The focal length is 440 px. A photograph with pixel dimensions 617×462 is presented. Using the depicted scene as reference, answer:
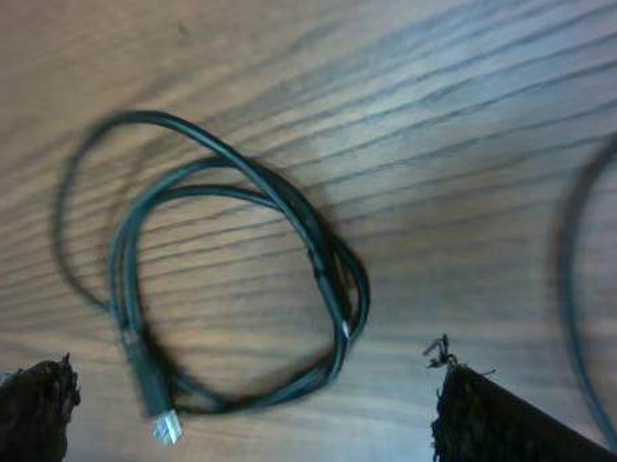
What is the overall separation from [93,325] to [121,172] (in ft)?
0.281

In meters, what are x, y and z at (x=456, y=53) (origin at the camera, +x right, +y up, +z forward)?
(0.051, 0.062, 0.156)

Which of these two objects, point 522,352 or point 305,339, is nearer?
point 522,352

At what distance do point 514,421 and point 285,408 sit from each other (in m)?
0.138

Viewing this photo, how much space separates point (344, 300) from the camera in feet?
0.584

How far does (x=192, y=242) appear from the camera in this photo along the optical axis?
0.198m

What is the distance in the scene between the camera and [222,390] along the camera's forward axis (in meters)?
0.205

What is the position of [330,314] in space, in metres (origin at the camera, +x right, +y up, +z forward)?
(0.008, -0.035, 0.183)

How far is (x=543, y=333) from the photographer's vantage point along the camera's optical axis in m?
0.162

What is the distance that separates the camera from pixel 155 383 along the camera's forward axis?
21.2 cm

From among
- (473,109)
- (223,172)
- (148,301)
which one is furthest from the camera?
(148,301)

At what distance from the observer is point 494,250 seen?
0.162 meters

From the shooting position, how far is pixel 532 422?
0.072 m

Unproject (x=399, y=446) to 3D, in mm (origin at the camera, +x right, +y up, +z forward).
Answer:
(37, -88, 184)

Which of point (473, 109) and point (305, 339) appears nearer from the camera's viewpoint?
point (473, 109)

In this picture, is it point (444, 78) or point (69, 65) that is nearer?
point (444, 78)

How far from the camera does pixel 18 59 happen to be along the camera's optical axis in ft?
0.697

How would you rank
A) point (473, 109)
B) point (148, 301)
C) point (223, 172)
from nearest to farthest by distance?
point (473, 109) → point (223, 172) → point (148, 301)

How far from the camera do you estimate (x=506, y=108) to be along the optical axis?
0.506 ft

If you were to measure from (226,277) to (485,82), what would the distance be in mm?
128

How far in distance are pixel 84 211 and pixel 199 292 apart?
0.077 metres

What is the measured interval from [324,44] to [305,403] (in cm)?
15.0
